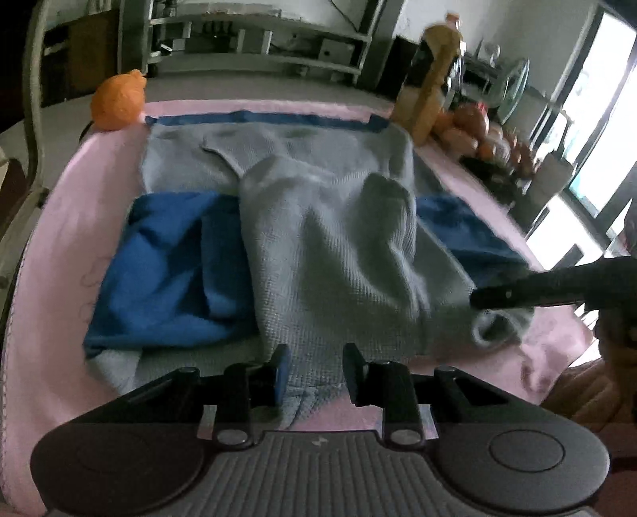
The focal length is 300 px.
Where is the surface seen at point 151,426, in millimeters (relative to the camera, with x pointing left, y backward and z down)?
(42, -58, 36)

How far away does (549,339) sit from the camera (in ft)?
0.92

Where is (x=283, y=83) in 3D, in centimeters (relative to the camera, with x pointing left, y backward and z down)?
(26.6, -176.0, -139.9)

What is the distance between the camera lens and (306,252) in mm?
216

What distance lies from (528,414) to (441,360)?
0.17 meters

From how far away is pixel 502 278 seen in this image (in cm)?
31.0

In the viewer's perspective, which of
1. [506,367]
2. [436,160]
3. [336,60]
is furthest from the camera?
[336,60]

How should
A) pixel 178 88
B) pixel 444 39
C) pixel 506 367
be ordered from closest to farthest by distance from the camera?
pixel 506 367 < pixel 444 39 < pixel 178 88

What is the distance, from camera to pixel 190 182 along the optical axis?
28.4 cm

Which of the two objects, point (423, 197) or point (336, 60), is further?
point (336, 60)

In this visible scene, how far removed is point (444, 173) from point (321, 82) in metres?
2.00

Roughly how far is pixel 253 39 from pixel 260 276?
7.048ft

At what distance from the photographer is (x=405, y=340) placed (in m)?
0.20

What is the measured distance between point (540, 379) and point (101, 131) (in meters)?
0.68

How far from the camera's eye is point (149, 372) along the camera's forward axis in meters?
0.16

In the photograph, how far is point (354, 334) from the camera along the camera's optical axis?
0.656ft

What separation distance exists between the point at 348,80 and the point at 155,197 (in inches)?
95.28

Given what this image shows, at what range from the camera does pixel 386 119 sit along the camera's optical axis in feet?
1.61

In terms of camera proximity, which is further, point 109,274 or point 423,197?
point 423,197

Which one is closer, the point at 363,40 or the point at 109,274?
the point at 109,274

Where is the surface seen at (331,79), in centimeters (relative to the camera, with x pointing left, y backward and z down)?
(-8.1, -201.6, -163.3)

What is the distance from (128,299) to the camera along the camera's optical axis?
167mm

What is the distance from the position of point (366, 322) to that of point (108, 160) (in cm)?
36.7
